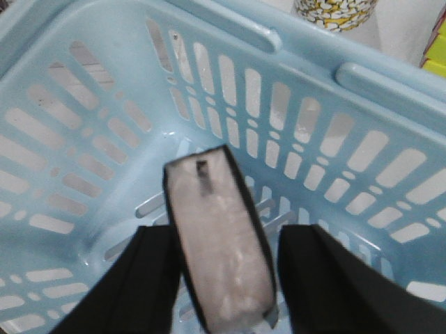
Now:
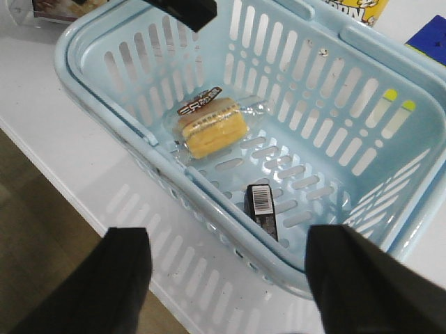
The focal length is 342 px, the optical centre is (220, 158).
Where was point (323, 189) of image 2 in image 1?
hidden
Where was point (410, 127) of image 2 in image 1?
out of view
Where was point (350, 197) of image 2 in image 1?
[393, 268]
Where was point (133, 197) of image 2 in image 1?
hidden
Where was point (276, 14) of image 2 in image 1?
[216, 45]
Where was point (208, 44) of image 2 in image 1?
[135, 85]
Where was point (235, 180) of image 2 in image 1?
hidden
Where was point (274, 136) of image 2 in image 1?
[267, 182]
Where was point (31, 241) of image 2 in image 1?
hidden
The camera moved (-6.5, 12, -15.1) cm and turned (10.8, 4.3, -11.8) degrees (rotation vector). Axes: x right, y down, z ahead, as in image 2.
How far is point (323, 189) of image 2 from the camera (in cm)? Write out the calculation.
Match in image 1: hidden, so can't triangulate
Estimated depth ≈ 43.0 cm
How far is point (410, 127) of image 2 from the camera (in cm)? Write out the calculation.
Match in image 1: out of view, so can't triangulate
Estimated depth ≈ 32.3 cm
